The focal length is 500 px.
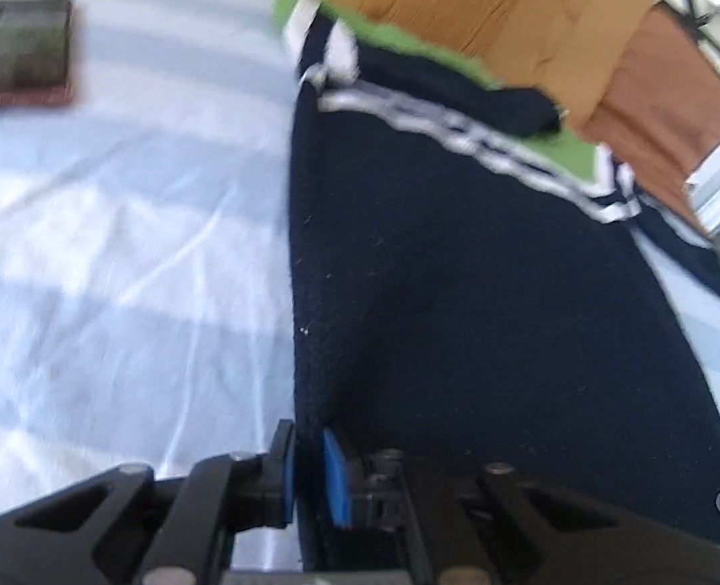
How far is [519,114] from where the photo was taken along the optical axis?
1.489ft

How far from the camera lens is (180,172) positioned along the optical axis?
0.237 meters

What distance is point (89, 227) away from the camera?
193 mm

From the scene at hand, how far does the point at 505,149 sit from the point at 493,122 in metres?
0.039

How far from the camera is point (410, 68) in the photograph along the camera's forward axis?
0.417m

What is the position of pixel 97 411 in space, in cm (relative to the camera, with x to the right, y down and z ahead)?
(-9.0, 4.0, 15.2)

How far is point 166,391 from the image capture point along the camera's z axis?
169 mm

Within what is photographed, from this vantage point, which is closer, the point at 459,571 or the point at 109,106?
the point at 459,571

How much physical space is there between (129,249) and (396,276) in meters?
0.121

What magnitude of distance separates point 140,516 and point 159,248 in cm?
14.8

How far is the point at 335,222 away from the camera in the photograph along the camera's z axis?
0.244 m

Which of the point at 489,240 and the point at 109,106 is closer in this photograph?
the point at 109,106

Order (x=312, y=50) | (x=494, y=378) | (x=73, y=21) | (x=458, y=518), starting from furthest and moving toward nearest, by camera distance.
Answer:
(x=312, y=50) > (x=73, y=21) > (x=494, y=378) > (x=458, y=518)

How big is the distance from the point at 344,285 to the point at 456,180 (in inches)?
5.59

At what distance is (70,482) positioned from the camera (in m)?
0.134

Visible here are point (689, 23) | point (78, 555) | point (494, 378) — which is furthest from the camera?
point (689, 23)

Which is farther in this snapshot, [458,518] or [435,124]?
[435,124]

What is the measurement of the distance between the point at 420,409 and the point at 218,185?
146mm

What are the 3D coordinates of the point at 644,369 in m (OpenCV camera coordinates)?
(0.183, 0.046, 0.281)

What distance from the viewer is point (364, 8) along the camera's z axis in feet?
1.730

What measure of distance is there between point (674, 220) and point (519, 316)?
54.2cm

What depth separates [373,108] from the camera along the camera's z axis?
34.7cm

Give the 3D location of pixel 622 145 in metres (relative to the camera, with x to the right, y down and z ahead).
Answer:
(0.407, -0.228, 0.676)
